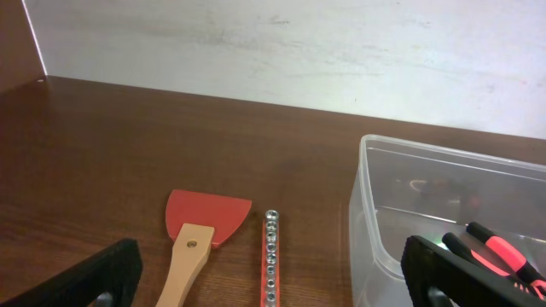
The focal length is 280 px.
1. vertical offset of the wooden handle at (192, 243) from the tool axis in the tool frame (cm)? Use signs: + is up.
-12.9
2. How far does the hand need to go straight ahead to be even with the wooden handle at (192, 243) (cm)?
13.7
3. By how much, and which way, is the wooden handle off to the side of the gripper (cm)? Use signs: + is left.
8.0
